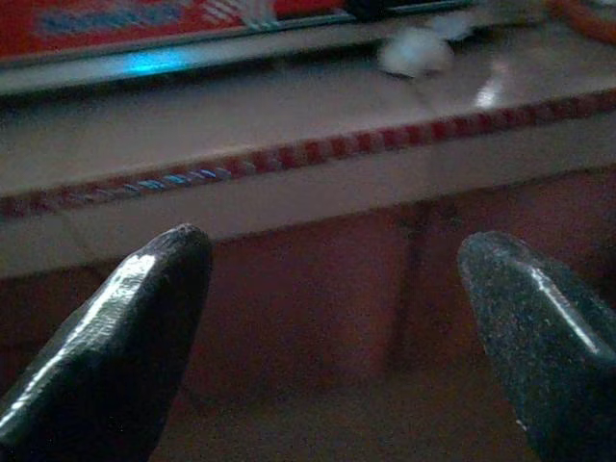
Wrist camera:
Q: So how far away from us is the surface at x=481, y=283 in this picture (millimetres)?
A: 88 millimetres
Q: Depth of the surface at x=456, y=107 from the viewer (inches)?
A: 12 inches
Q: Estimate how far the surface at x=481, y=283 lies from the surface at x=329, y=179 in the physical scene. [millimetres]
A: 200 millimetres
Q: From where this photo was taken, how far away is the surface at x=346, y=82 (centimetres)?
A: 34 centimetres
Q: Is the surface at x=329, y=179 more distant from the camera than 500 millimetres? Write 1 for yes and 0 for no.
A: 0
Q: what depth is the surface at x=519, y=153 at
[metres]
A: 0.29 metres
